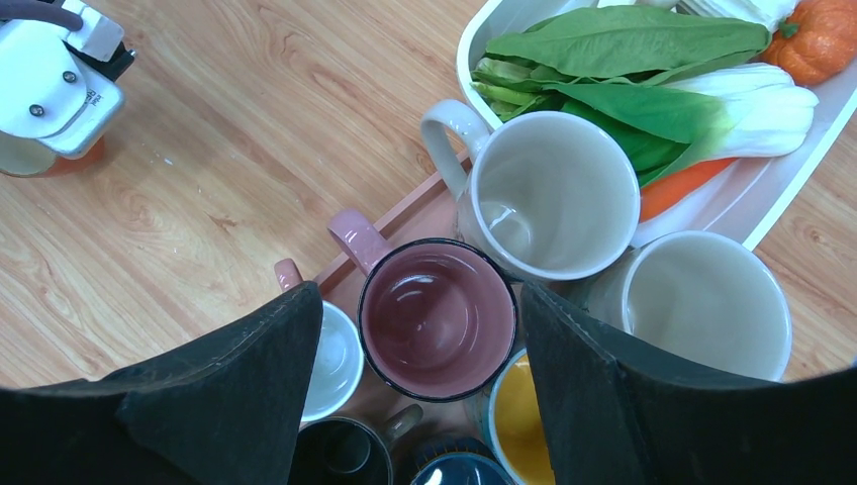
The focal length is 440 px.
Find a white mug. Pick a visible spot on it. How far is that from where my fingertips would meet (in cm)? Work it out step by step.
Where the fingertips would meet: at (406, 292), depth ≈ 14.9 cm
White mug: at (546, 196), depth ≈ 31.5 cm
Forward = object depth - fingertip depth = 31.5 - 14.9 = 16.6 cm
Right of the fingertips ≈ 9.5 cm
Down from the fingertips ≈ -5.0 cm
Total distance = √(forward² + right² + down²) = √(16.6² + 9.5² + (-5.0)²) = 19.8 cm
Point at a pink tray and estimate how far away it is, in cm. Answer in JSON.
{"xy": [420, 216], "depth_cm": 36.4}
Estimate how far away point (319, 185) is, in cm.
37.8
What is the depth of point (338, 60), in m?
0.405
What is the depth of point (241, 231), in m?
0.364
